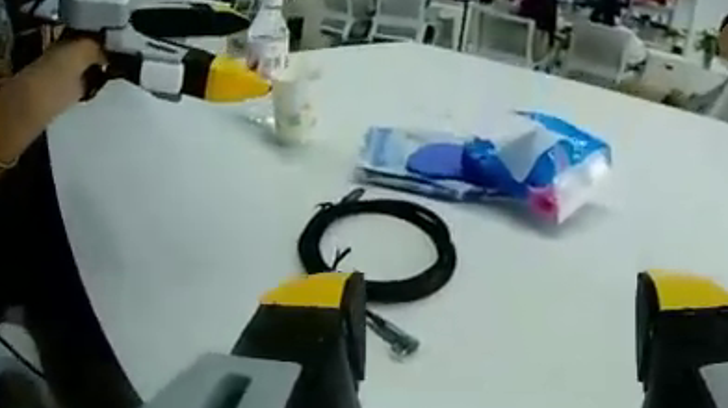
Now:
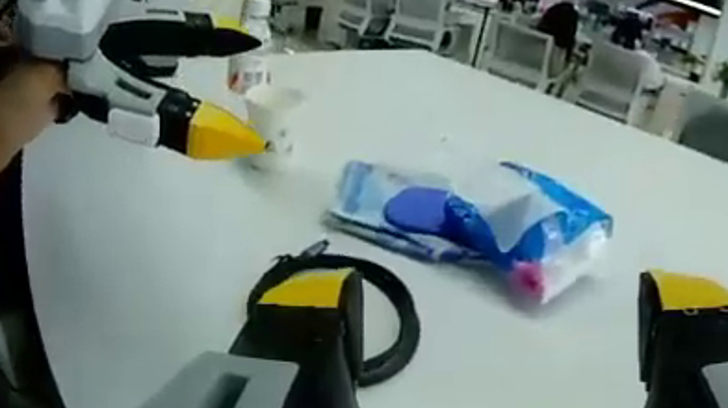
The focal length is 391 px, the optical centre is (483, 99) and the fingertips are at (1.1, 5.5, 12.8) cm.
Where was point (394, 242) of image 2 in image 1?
[421, 187]
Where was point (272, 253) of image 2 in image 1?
[314, 204]
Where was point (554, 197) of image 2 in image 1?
[557, 131]
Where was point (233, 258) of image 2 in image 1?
[274, 212]
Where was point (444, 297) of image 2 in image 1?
[472, 227]
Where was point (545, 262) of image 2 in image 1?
[556, 183]
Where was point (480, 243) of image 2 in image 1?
[496, 180]
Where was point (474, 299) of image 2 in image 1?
[498, 226]
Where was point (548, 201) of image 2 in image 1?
[552, 134]
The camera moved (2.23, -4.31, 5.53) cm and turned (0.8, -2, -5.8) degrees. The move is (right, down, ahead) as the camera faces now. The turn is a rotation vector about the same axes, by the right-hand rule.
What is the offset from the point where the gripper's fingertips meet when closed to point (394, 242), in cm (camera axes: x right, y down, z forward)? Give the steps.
Match in image 1: (421, 187)
Lens distortion: too large to triangulate
Estimated depth ≈ 33.9 cm
Right of the camera ≈ -8.2 cm
Down from the camera ≈ 13.2 cm
Offset = (right, down, depth) - fingertips = (-8.2, 13.2, 33.9) - (1.1, 5.5, 12.8) = (-9.3, 7.7, 21.1) cm
Would closing now pinch that exact spot? no
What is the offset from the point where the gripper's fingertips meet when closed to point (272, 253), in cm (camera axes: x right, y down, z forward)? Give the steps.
Match in image 1: (314, 204)
Lens distortion: too large to triangulate
Estimated depth ≈ 28.0 cm
Right of the camera ≈ -18.1 cm
Down from the camera ≈ 13.2 cm
Offset = (right, down, depth) - fingertips = (-18.1, 13.2, 28.0) - (1.1, 5.5, 12.8) = (-19.2, 7.7, 15.2) cm
Would closing now pinch that exact spot? no
